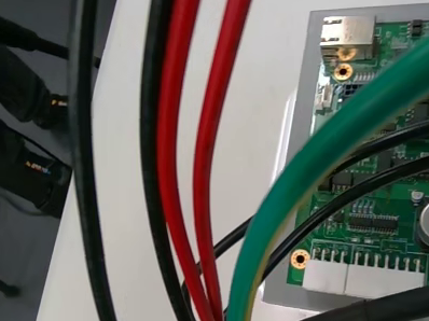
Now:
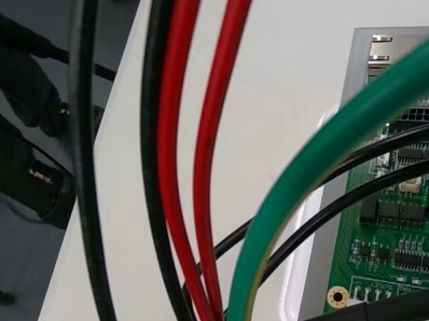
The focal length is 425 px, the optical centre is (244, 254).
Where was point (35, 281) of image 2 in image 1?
[37, 273]
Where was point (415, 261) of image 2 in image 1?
[367, 223]
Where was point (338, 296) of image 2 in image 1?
[301, 258]
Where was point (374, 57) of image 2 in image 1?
[326, 39]
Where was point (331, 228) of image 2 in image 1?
hidden
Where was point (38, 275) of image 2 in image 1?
[39, 266]
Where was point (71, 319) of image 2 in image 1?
[71, 301]
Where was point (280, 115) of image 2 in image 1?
[257, 96]
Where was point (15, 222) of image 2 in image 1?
[14, 216]
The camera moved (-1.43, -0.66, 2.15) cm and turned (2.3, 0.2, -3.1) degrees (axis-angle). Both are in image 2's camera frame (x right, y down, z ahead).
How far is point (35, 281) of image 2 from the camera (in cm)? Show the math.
Same point in image 1: (37, 273)
Lens distortion: small
Without the rotation = (37, 273) rotated by (-2.3, -0.2, 3.1) degrees = (34, 279)
Shift in y = 279 - 281 = -2 px, too small to triangulate
Estimated depth ≈ 106.1 cm
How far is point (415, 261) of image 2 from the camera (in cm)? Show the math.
Same point in image 1: (367, 223)
Lens distortion: small
Without the rotation = (367, 223) rotated by (-2.3, -0.2, 3.1) degrees = (366, 247)
Shift in x = 366 - 415 = -49 px
Pixels from centre = 366 - 244 = 122 px
Depth = (focal length * move right - pixels from centre * move ahead) / shift = (425 * (-1.43) - 122 * 2.15) / (-49) = (-607.75 - 262.3) / (-49) = -870.05 / (-49) = 17.8 cm
